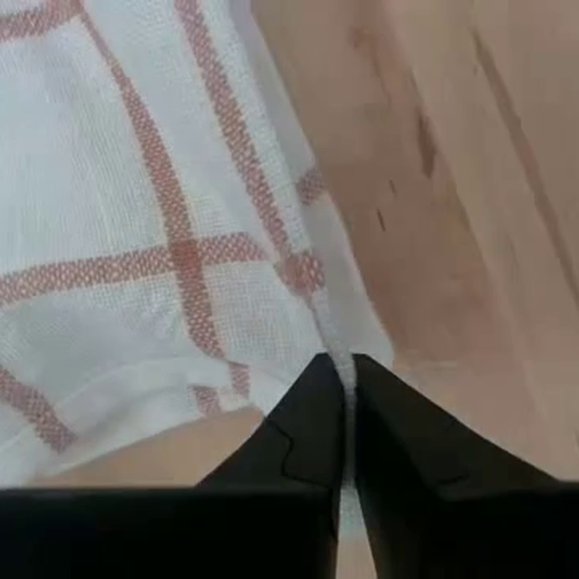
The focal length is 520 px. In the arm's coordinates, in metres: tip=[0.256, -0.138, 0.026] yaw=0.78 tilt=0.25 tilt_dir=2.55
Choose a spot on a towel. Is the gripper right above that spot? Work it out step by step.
Towel: at (74, 283)
Where the gripper would land: (345, 345)
Error right in the picture ≈ -0.074 m
Error up in the picture ≈ 0.017 m
Picture right, in the arm's axes = (cos(yaw), sin(yaw)) = (cos(0.78), sin(0.78)) = (0.711, 0.703)
Picture up, in the arm's axes = (-sin(yaw), cos(yaw)) = (-0.703, 0.711)
Move = error right · picture right + error up · picture up = -0.074 · (0.711, 0.703) + 0.017 · (-0.703, 0.711) = (-0.065, -0.040) m
New position = tip + move = (0.256, -0.138) + (-0.065, -0.040) = (0.191, -0.178) m
Distance to move = √((-0.065)² + (-0.040)²) = 0.076 m
Lined up (within 0.02 m)? 0.076 ≥ 0.02, so no
